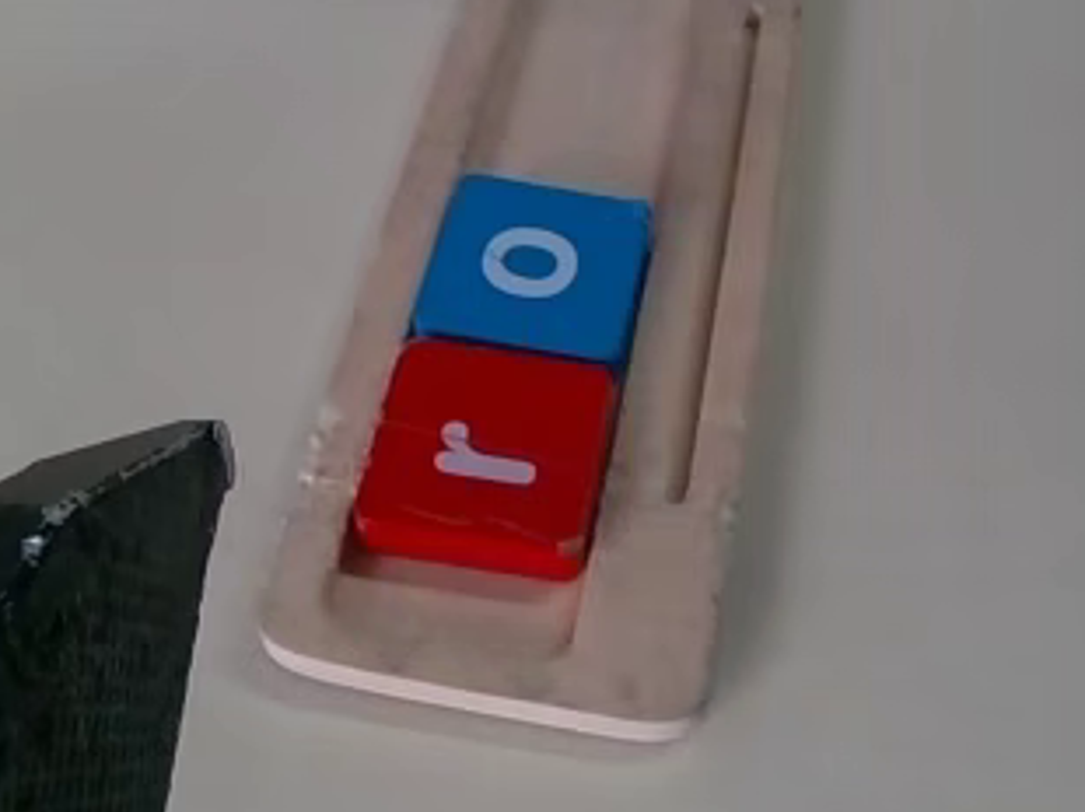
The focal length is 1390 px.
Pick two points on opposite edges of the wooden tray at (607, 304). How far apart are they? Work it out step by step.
Real size ≈ 5.8 cm
Edges: (376, 260), (758, 334)
Size in the image = √((758 - 376)² + (334 - 260)²) = 389 px
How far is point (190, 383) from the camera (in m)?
0.198
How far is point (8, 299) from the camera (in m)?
0.204
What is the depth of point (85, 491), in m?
0.078
